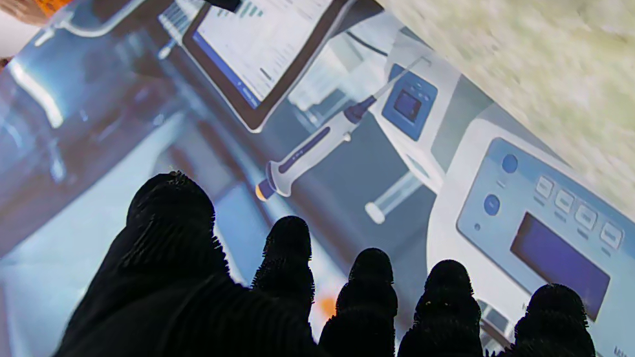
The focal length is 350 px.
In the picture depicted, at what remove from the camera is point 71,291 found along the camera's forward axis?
2.497 ft

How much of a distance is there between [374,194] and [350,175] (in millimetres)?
55

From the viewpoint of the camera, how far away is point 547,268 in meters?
0.479

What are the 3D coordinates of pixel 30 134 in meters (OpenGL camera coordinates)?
(-0.717, 0.112, -0.945)

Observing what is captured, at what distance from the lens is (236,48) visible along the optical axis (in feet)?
2.635

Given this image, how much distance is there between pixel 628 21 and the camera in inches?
8.19

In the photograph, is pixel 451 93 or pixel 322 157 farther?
pixel 322 157

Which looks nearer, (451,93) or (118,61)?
(451,93)

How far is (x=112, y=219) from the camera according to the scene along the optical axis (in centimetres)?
78.6

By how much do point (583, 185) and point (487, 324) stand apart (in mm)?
244

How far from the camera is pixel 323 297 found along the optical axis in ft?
1.927

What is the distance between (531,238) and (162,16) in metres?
0.955

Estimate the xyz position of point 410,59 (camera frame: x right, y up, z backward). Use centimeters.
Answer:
(17.0, 21.8, -62.5)

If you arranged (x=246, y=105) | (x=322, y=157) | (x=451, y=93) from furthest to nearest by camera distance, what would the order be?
(x=246, y=105) > (x=322, y=157) > (x=451, y=93)

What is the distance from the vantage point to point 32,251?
825 mm

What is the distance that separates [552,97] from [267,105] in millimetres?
512

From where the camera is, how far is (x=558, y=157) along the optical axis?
49.6cm

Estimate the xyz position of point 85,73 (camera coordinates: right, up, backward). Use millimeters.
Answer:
(-586, 267, -942)

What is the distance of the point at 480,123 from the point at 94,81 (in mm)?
913

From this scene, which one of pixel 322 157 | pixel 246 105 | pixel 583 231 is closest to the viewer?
pixel 583 231

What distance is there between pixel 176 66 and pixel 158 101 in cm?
9.4

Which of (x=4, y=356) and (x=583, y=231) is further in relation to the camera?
(x=4, y=356)

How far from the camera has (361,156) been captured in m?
0.617
